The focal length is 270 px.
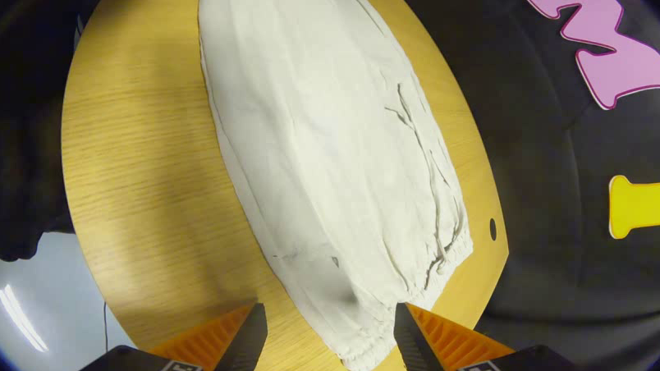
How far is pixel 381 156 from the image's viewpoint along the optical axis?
0.836ft

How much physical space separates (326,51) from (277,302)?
255 mm

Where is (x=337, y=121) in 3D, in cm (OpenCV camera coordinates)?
(0.7, -6.3, 22.0)

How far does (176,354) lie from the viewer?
0.233 feet

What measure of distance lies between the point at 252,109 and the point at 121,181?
0.316 feet

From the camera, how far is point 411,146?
0.31m

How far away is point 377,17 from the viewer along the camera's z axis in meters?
0.38

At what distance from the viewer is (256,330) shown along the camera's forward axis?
0.374 ft

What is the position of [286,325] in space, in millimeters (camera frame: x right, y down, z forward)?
(-30, 108, 155)

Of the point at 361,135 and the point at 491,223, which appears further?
the point at 491,223

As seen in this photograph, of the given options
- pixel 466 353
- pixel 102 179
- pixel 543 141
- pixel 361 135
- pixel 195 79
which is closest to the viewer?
pixel 466 353

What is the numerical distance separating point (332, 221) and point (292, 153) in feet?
0.20

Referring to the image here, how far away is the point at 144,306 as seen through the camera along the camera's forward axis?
0.10m

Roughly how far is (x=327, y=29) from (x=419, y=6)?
62.2 cm

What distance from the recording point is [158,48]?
0.13m

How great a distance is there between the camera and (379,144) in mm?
257

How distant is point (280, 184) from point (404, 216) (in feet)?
0.47

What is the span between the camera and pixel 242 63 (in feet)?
0.52

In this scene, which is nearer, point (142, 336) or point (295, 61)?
point (142, 336)

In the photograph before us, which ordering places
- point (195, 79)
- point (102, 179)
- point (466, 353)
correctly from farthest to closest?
point (195, 79)
point (102, 179)
point (466, 353)

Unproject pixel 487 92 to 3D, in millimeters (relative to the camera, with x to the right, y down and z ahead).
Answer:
(411, -282, 566)

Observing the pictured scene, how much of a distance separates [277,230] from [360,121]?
14.4 cm

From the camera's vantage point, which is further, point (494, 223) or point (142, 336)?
point (494, 223)
